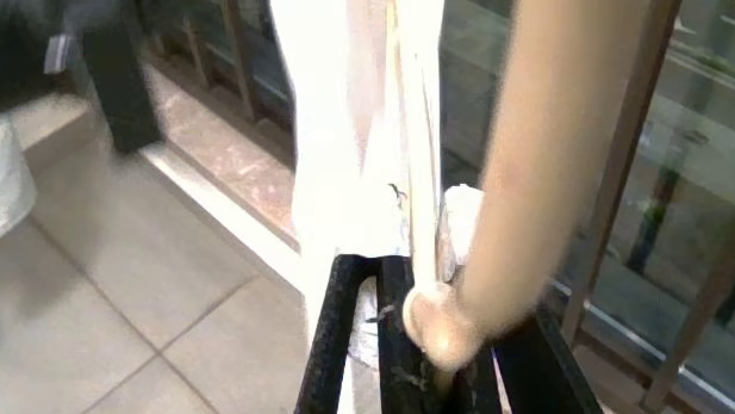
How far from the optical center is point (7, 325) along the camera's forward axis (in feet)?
5.09

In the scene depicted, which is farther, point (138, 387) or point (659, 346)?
point (138, 387)

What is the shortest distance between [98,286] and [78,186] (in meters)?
0.30

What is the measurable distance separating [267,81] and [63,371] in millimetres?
686

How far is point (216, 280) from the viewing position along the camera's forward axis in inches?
60.77

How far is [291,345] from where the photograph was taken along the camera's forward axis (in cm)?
142.5

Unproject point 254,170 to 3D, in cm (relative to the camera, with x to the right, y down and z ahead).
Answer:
(-20.0, -6.1, 135.1)

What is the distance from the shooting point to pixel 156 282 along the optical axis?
1566 mm

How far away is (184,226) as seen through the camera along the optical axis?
5.401ft

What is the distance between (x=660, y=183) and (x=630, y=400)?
0.32 metres

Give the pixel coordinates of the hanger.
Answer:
(579,44)

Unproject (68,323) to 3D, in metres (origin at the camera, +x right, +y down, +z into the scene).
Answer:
(-0.601, 0.235, 1.531)

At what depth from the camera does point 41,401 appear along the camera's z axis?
1429 mm

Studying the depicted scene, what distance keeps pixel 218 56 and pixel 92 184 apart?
0.58 meters

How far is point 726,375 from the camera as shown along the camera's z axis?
86.4cm

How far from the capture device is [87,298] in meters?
1.56

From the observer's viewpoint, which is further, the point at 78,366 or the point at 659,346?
the point at 78,366
